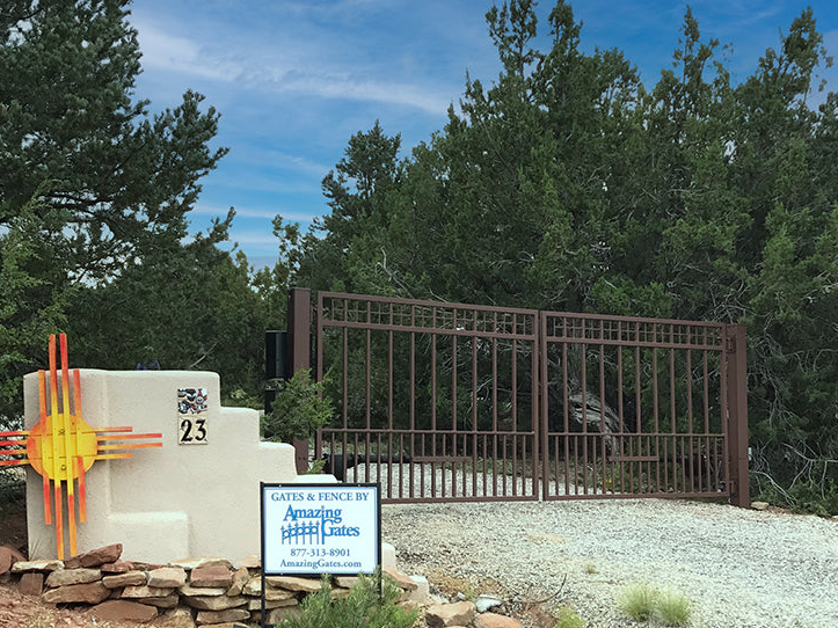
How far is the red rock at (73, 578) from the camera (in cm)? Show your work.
Edge pixels: (45, 580), (101, 573)
Physical size ≈ 37.1 cm
Size in the image = √((101 − 45)² + (580 − 573)²) = 56 px
Focal length ≈ 990 px
Depth = focal length × physical size ÷ size in the image = 990 × 37.1 ÷ 56 = 655.9 cm
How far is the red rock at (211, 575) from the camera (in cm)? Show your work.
Edge pixels: (189, 574), (232, 575)
Physical size ≈ 28.8 cm
Size in the image = √((232 − 189)² + (575 − 574)²) = 43 px
Depth = focal length × physical size ÷ size in the image = 990 × 28.8 ÷ 43 = 663.1 cm
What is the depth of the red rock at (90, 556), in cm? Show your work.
Edge pixels: (64, 566), (122, 551)
Physical size ≈ 40.1 cm
Size in the image = √((122 − 64)² + (566 − 551)²) = 60 px
Depth = focal length × physical size ÷ size in the image = 990 × 40.1 ÷ 60 = 661.6 cm
